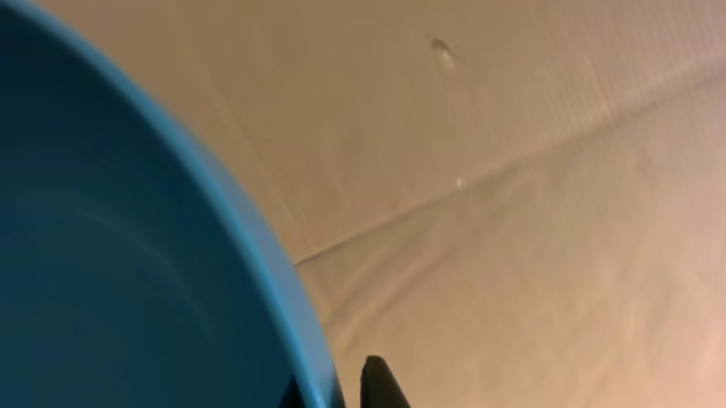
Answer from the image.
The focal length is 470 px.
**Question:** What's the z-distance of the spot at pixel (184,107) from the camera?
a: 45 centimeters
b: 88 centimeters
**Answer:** a

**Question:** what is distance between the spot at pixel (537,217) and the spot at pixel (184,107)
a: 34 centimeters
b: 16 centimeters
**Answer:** a

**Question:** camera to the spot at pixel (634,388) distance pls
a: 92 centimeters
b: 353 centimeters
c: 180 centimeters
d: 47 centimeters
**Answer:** d

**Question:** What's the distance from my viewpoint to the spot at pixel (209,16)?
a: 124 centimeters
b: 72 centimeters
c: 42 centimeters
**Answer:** c

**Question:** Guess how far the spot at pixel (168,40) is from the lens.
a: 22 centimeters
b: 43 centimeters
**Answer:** b

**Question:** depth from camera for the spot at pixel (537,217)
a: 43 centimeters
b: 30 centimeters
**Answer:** a

